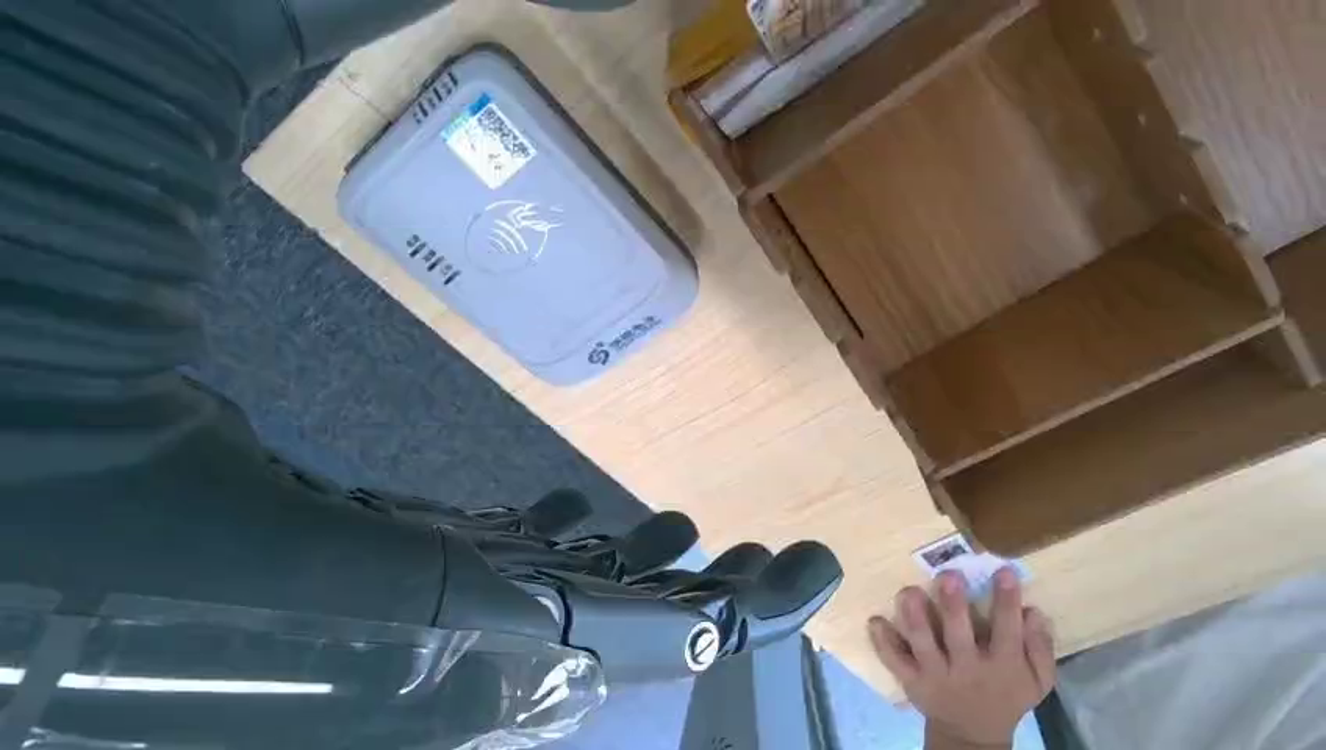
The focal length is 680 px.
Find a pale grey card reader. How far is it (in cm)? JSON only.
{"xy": [485, 194], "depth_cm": 24.6}
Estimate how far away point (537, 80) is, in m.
0.239
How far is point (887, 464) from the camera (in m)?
0.387
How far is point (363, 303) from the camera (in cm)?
125.9
